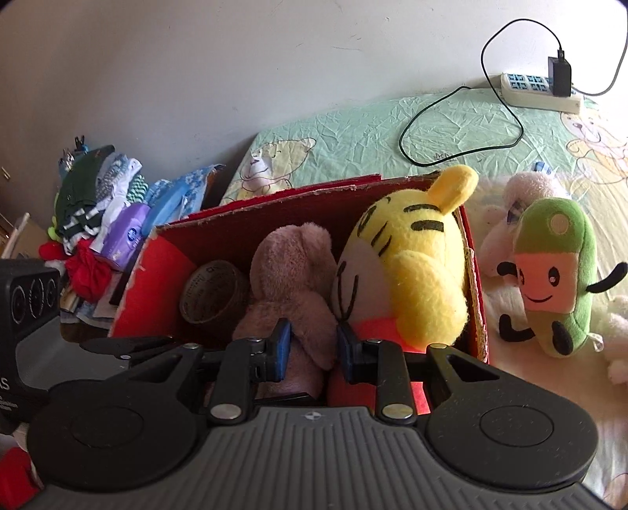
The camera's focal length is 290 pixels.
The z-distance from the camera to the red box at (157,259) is 29 centimetres.
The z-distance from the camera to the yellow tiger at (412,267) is 12 centimetres.
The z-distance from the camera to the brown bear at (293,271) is 18 centimetres.
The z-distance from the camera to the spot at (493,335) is 22 centimetres.
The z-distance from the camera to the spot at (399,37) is 42 centimetres.
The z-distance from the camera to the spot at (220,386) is 6 centimetres.
